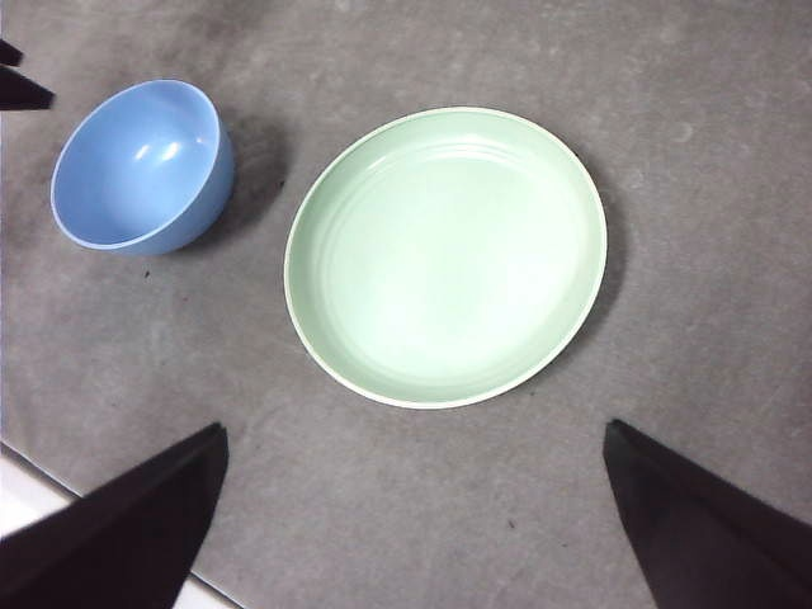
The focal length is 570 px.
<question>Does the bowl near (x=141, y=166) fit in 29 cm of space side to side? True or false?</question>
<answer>True</answer>
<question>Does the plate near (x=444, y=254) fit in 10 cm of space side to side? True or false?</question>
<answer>False</answer>
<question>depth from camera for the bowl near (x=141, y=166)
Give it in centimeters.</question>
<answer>45.3</answer>
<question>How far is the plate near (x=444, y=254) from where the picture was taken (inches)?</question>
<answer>14.5</answer>
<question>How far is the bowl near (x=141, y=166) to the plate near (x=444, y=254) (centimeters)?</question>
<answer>26.0</answer>
